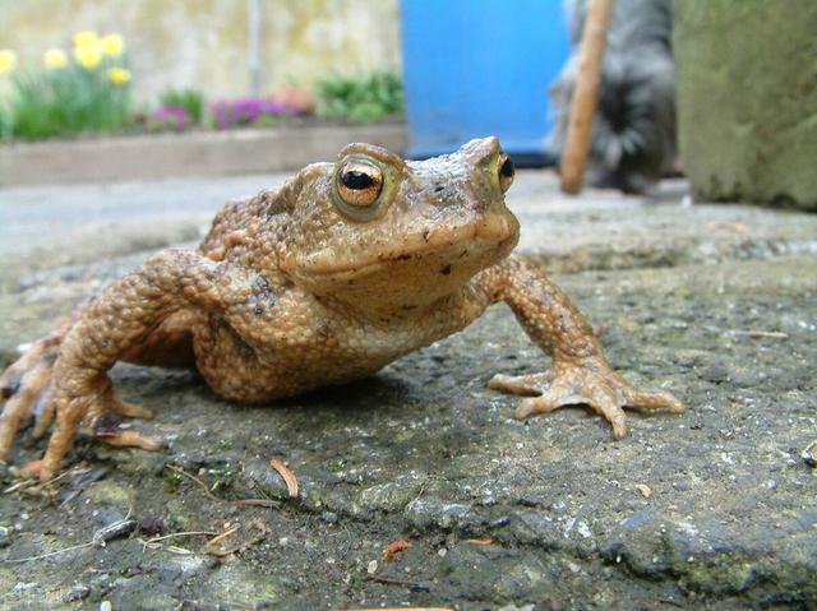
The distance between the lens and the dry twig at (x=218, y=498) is 132 millimeters.
